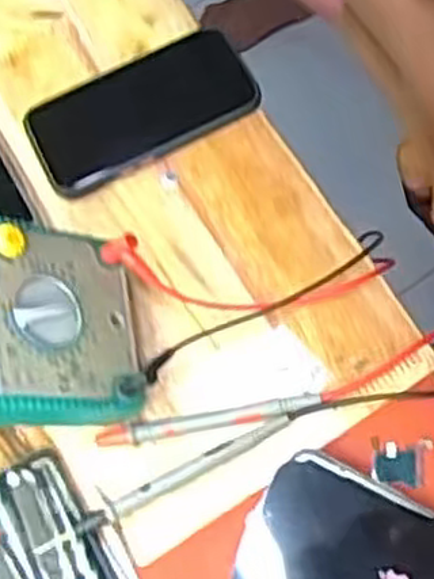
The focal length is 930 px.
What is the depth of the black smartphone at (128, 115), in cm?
62.5
